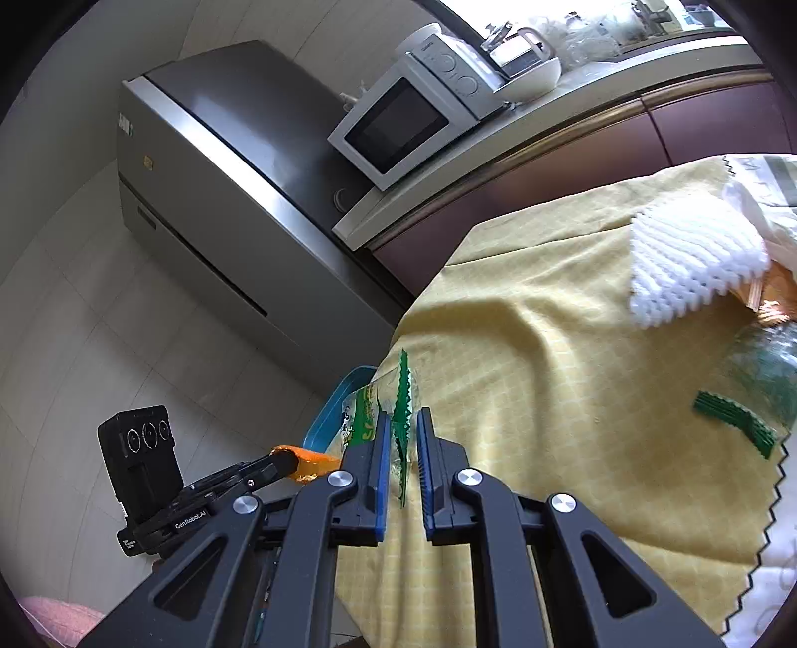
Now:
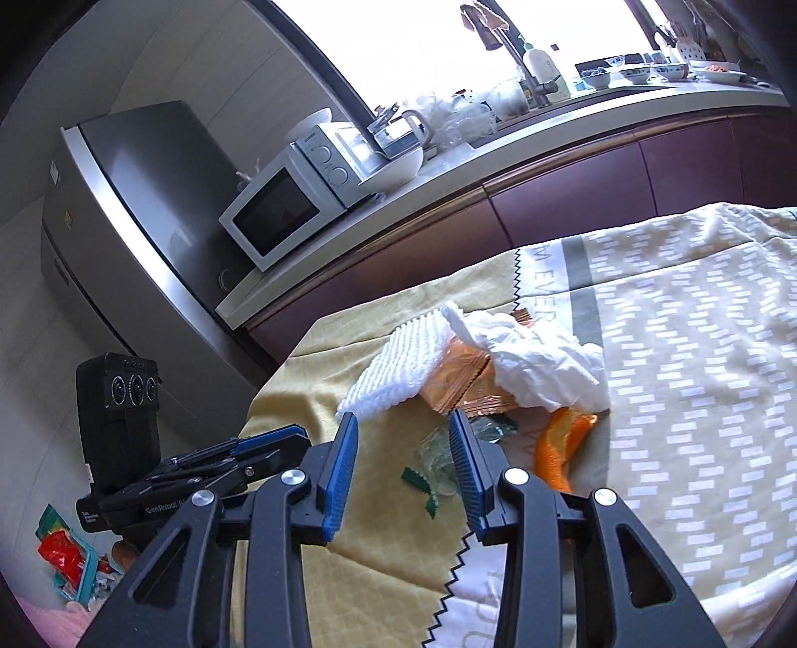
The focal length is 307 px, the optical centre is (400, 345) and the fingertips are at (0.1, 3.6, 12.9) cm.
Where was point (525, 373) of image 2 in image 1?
out of view
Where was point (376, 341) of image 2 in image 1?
[585, 238]
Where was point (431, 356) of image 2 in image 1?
[755, 237]
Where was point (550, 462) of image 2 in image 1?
out of view
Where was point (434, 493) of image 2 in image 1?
[762, 422]
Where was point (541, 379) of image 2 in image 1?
out of view
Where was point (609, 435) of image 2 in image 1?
out of view
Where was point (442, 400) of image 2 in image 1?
[751, 298]
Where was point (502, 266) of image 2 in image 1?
[714, 170]
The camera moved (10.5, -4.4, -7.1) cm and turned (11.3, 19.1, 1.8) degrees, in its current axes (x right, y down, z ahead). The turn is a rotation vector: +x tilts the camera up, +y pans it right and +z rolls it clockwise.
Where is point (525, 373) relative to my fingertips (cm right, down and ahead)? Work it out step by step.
In image 1: out of view, so can't triangulate
Depth ≈ 14.8 cm
Right of the camera ≈ 6.4 cm
Down from the camera ≈ 1.4 cm
From the fingertips = (right, down, depth) − fingertips = (6.4, 1.4, 14.8) − (0.1, 3.6, 12.9) = (6.3, -2.2, 1.9) cm
Would the fingertips close on that exact spot? no
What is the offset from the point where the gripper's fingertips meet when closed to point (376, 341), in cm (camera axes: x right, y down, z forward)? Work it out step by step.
In image 1: (585, 238)
Lens distortion: too large to triangulate
Depth ≈ 35.2 cm
Right of the camera = (x − centre x) × depth / focal length = (376 − 400) × 35.2 / 307 = -2.8 cm
Down from the camera = (y − centre y) × depth / focal length = (341 − 345) × 35.2 / 307 = -0.5 cm
From the fingertips = (right, down, depth) − fingertips = (-2.8, -0.5, 35.2) − (0.1, 3.6, 12.9) = (-2.9, -4.1, 22.3) cm
Would the fingertips close on that exact spot? no
